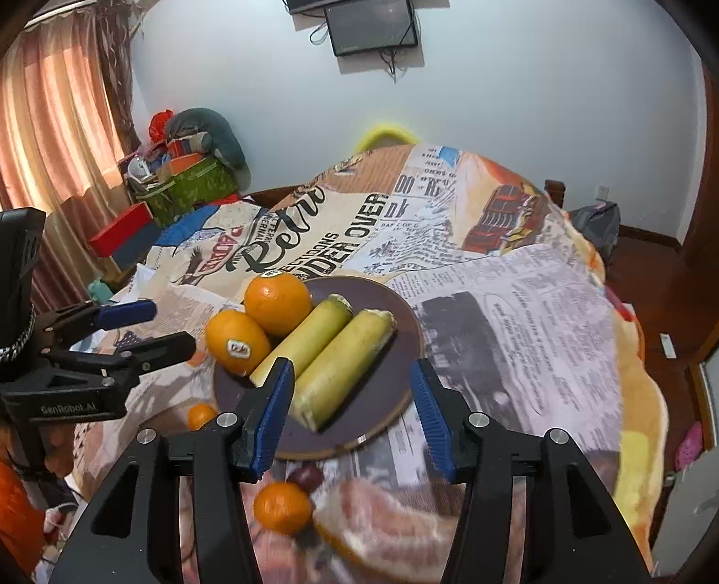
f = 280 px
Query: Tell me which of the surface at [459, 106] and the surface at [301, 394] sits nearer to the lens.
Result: surface at [301, 394]
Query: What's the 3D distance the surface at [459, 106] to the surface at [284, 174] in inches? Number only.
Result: 42.2
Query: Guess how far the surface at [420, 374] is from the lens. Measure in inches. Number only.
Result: 3.9
